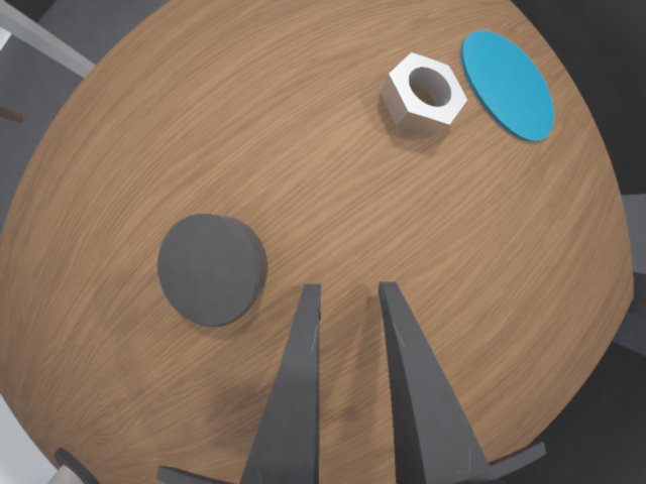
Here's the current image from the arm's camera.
Input: The coaster at (508, 85) is on the left or the right of the end effector? Tell me briefly.
Output: Going by the photo, right.
Input: Which way is the cylinder at (211, 268) from the gripper, left or right? Tell me briefly.
Output: left
Input: how far do I still have to push forward to be even with the nut at (431, 82)
Tell me briefly.
Output: 6.9 cm ahead.
Input: Gripper needs to go left or right to reach the nut at (431, 82)? Tell me briefly.
Output: Right for the nut at (431, 82).
Input: How far is pixel (333, 227) from the end of the gripper fingers? Answer in a sentence.
Output: Distance is 3.1 cm.
Input: Would the gripper still be short of the coaster at (508, 85) after advancing 7 cm in the direction it points? Return a boolean.
Output: true
Input: Estimate how much forward motion is left before the fingertips draw level with pixel (309, 274). Tell me briefly.
Output: 1.1 cm ahead.
Input: How far apart are the fingertips and pixel (202, 61)? Tell me briefly.
Output: 15.9 cm away.
